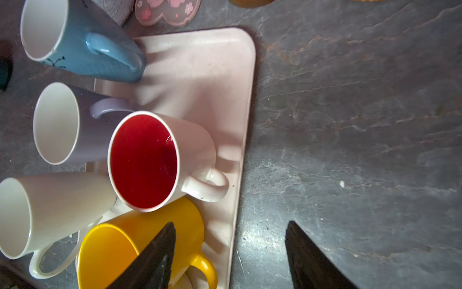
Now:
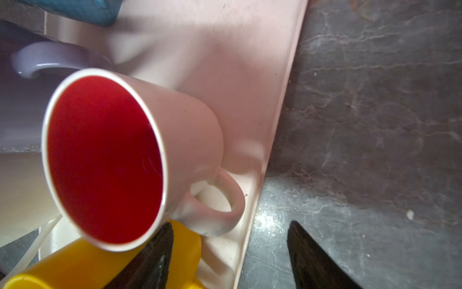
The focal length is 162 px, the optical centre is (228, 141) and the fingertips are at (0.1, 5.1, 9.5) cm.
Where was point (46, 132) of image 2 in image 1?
[111, 147]
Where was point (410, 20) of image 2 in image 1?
[317, 63]
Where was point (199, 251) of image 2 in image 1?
[202, 234]
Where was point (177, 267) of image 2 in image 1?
[183, 245]
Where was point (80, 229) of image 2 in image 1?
[126, 201]
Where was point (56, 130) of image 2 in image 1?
[116, 146]
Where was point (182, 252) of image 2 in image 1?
[186, 235]
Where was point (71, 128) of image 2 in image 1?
[124, 145]
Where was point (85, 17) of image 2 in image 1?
[123, 79]
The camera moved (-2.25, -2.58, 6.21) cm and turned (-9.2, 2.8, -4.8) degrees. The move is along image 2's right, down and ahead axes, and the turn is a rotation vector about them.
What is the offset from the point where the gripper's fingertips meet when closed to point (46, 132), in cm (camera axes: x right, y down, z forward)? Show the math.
Match in image 1: (111, 147)
Lens distortion: small
Corrected for the turn = (111, 147) rotated by (9.2, -2.8, 4.8) degrees = (98, 110)
Disparity in x = 98 - 46 = 52 px
Pixels from centre = 98 - 228 = -130 px
Depth = (focal length * move right - pixels from centre * move ahead) / disparity = (162 * (-2.25) - (-130) * 6.21) / 52 = (-364.5 - (-807.3)) / 52 = 442.8 / 52 = 8.5 cm
Right of the camera = (x - centre x) * depth / focal length = (46 - 228) * 8.5 / 162 = -9.5 cm
Down from the camera = (y - centre y) * depth / focal length = (132 - 141) * 8.5 / 162 = -0.5 cm
From the fingertips = (right, down, depth) - fingertips = (-9.5, -0.5, 8.5) - (0.1, 5.1, 9.5) = (-9.6, -5.6, -1.0) cm
Between the fingers? no
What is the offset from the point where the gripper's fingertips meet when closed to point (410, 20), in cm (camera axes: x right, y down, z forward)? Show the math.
Match in image 1: (317, 63)
Lens distortion: small
Corrected for the turn = (317, 63) rotated by (9.2, -2.8, 4.8) degrees = (322, 39)
Disparity in x = 322 - 410 = -88 px
Pixels from centre = 322 - 228 = 94 px
Depth = (focal length * move right - pixels from centre * move ahead) / disparity = (162 * (-2.25) - 94 * 6.21) / (-88) = (-364.5 - 583.74) / (-88) = -948.24 / (-88) = 10.8 cm
Right of the camera: about 12.2 cm
Down from the camera: about -7.5 cm
From the fingertips = (right, down, depth) - fingertips = (12.2, -7.5, 10.8) - (0.1, 5.1, 9.5) = (12.1, -12.6, 1.3) cm
Between the fingers? no
